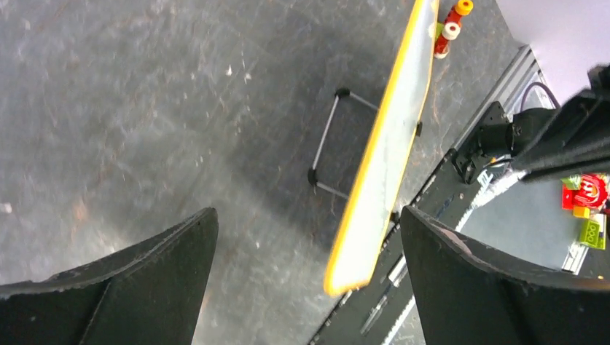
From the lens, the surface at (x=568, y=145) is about 25 cm away.
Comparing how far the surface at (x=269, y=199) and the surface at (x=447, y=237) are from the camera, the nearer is the surface at (x=447, y=237).
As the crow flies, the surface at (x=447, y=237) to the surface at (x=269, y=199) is 34 cm.
